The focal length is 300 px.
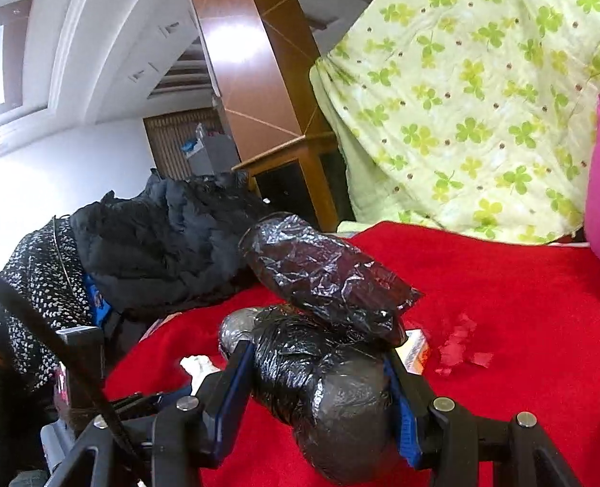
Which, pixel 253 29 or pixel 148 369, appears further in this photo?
pixel 253 29

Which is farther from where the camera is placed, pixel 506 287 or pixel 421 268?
pixel 421 268

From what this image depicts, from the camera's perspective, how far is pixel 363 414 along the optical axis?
0.08 m

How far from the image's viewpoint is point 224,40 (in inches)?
43.10

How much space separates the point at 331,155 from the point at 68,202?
3.62 metres

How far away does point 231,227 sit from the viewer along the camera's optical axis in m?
0.80

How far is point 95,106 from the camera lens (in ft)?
9.33

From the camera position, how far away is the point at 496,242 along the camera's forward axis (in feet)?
2.19

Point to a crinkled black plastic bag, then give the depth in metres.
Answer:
[326, 391], 0.090 metres

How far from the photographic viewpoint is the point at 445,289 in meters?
0.56

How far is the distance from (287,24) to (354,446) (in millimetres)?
1469

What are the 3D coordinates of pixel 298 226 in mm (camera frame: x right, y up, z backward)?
(-1, 7, -123)

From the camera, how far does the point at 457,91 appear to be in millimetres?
822

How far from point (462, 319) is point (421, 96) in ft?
2.79

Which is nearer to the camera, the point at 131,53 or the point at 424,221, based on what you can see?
the point at 424,221

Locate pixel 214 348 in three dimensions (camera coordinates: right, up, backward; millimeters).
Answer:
(-194, -234, -613)

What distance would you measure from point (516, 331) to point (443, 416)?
16.79 inches

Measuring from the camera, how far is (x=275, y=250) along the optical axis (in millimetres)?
121
